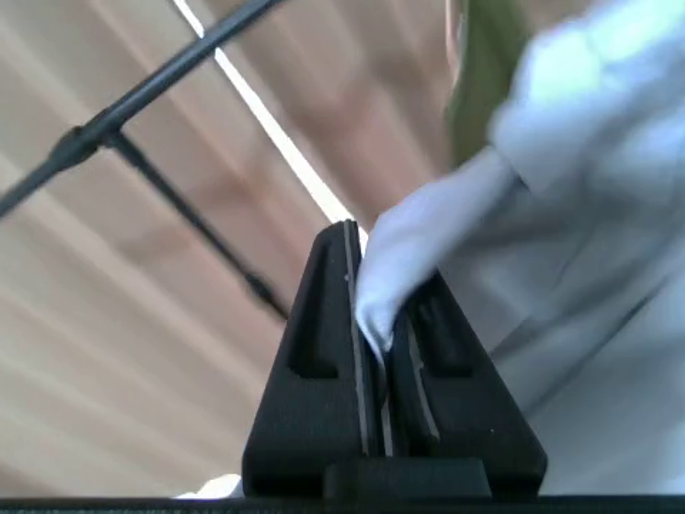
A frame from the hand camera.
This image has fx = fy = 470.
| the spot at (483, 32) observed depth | 50 cm |
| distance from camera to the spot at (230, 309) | 104 cm |
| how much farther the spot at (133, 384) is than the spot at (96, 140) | 67 cm |
